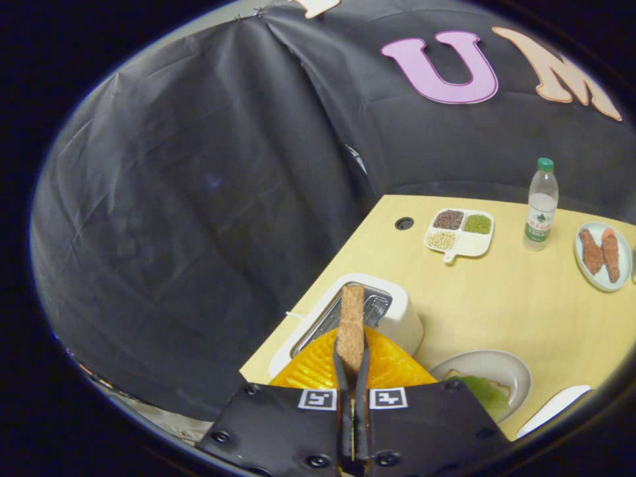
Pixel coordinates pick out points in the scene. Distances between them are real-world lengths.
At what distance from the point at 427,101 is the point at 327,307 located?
2.014 ft

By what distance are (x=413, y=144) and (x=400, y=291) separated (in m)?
0.557

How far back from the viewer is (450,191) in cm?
59.7

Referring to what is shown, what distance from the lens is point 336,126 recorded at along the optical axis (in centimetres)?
66.6

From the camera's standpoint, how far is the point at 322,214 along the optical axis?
79.8 centimetres

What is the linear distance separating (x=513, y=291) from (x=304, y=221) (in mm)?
655

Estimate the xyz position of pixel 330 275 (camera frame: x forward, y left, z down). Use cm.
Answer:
(56.6, -3.1, 11.1)

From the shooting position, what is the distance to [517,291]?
10.14 inches

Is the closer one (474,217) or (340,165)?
(474,217)

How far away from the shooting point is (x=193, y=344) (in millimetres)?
583

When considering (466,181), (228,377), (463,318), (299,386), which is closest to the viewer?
(299,386)

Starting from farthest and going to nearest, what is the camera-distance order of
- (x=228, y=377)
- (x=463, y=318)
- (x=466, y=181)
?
1. (x=228, y=377)
2. (x=466, y=181)
3. (x=463, y=318)

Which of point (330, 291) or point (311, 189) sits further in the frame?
point (311, 189)

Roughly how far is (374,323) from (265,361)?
1.135 feet

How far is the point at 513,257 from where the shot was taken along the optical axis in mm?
310

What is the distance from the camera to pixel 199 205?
564 mm

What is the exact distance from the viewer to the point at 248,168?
24.27 inches

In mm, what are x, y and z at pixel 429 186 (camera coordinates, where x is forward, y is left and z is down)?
(639, -365, -206)

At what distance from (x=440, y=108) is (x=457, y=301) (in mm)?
552

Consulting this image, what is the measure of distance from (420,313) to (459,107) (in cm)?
58.3

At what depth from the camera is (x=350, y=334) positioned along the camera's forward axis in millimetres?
107

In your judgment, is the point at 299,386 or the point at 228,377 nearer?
the point at 299,386

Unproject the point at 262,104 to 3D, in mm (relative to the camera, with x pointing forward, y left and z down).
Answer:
(562, 203, -497)
